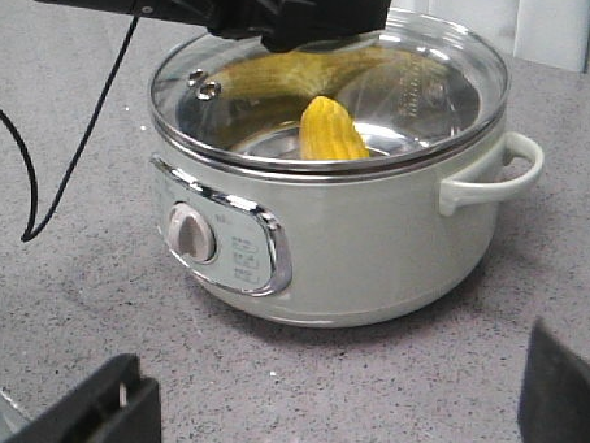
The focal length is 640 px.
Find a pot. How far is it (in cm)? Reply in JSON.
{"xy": [306, 242], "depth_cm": 36.2}
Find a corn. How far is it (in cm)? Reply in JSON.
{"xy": [329, 137], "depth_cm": 45.1}
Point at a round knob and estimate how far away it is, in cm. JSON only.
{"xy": [190, 238], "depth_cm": 38.7}
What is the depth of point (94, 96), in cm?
72.3
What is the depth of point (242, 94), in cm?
49.9
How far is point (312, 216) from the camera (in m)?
0.35
